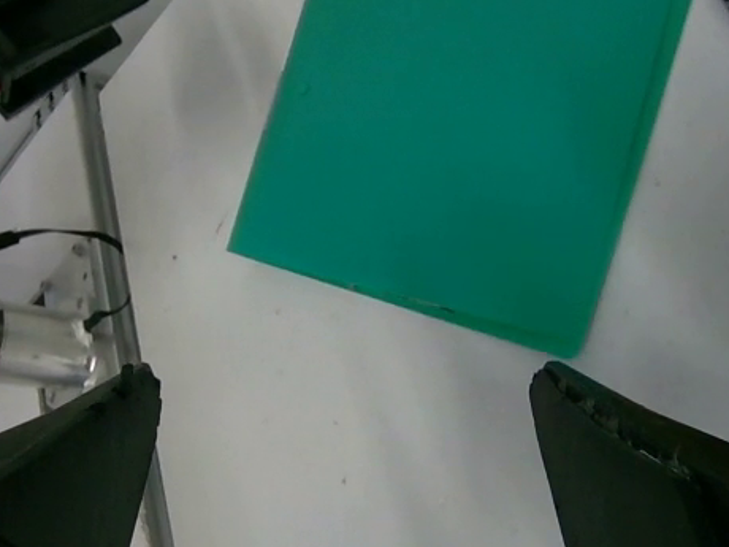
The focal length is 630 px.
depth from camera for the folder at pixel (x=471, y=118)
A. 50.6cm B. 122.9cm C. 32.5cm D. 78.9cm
C
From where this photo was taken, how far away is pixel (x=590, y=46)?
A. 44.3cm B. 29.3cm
B
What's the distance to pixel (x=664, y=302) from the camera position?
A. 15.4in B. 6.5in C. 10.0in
C
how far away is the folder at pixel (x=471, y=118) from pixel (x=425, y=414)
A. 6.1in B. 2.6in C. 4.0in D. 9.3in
A
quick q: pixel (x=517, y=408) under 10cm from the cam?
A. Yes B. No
B
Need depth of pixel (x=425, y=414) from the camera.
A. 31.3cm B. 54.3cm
A
